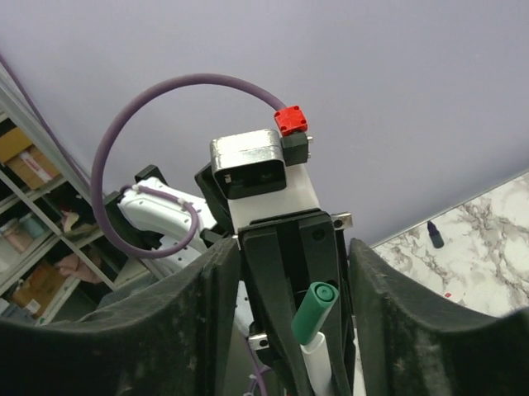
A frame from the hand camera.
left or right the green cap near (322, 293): right
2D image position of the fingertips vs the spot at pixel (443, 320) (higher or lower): higher
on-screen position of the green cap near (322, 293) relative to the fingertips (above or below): below
